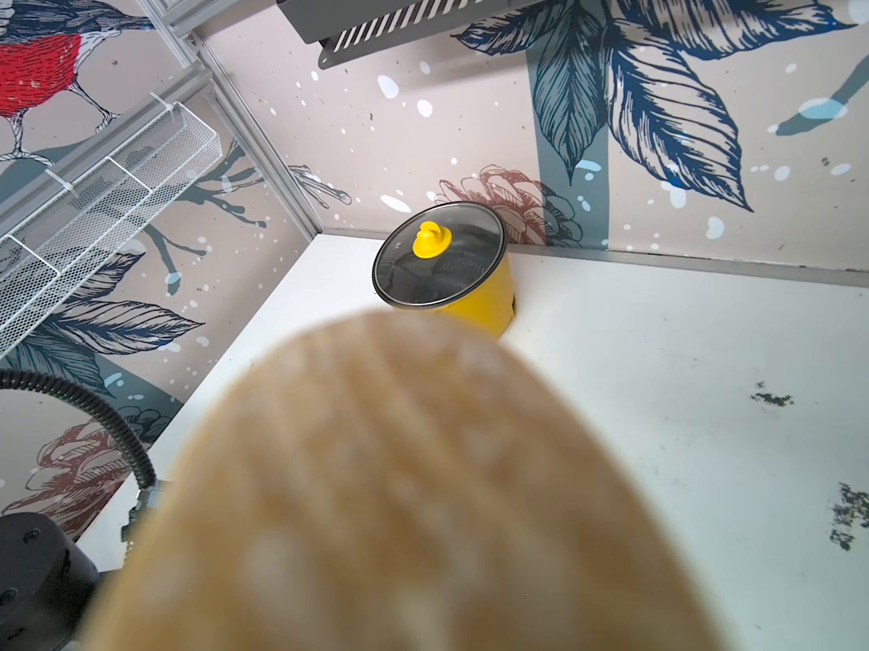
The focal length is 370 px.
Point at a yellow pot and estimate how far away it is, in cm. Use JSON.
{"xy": [440, 265], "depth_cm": 42.9}
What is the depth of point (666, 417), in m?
0.365
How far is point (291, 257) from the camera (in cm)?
88.7
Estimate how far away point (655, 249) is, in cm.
49.3
